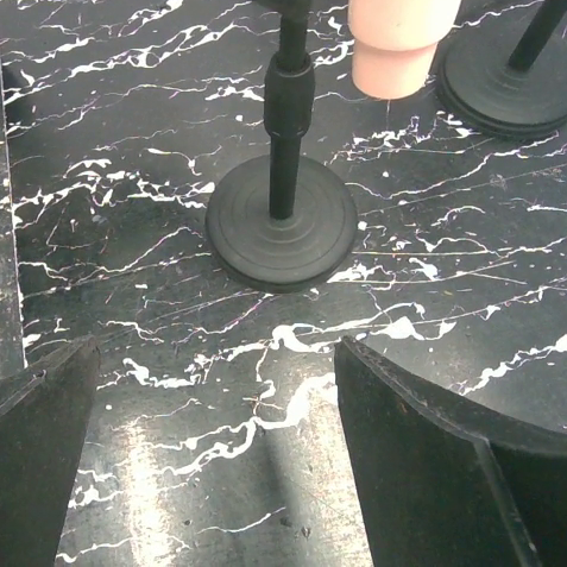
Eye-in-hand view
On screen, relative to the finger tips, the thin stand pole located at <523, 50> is higher.
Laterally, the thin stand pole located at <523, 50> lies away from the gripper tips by 22.7 cm right.
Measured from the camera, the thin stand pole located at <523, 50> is 34.2 cm away.
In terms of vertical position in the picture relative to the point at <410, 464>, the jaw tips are further up.
